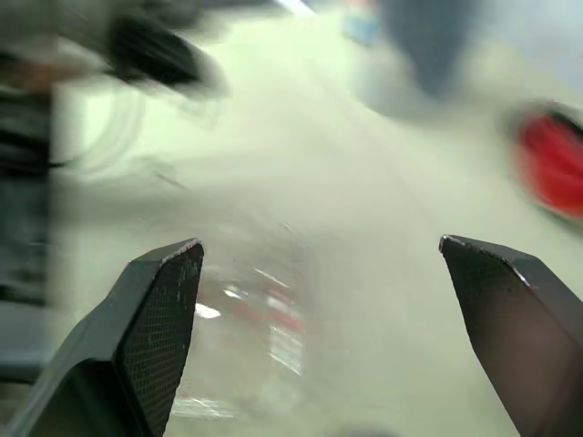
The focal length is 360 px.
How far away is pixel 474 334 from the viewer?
85mm

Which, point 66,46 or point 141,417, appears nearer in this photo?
point 141,417

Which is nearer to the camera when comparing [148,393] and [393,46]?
[148,393]

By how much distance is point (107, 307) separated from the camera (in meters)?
0.063

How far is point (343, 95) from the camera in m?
0.549

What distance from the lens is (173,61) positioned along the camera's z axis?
220 millimetres

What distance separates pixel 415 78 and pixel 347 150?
0.143m

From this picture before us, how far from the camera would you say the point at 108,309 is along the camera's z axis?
0.062 m

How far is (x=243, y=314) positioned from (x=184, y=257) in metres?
0.252

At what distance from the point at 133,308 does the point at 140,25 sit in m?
0.227

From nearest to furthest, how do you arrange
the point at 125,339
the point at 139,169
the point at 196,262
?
the point at 125,339, the point at 196,262, the point at 139,169

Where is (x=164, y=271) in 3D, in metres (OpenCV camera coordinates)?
(-0.026, 0.011, 0.074)

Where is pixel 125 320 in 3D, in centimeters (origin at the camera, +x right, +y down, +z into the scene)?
(-2.8, 1.7, 6.0)

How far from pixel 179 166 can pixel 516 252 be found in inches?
16.01

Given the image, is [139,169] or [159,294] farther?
[139,169]

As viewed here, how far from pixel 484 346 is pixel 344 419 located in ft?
0.748

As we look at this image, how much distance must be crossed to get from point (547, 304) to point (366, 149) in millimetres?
428

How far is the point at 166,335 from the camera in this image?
0.236ft

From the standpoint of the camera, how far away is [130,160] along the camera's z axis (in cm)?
43.6

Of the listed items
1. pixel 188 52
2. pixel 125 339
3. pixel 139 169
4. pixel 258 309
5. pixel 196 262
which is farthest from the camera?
pixel 139 169

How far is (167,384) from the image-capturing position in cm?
7.1

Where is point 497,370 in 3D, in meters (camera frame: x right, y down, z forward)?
(0.044, 0.032, 0.075)

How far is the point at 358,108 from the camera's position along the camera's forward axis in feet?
1.739
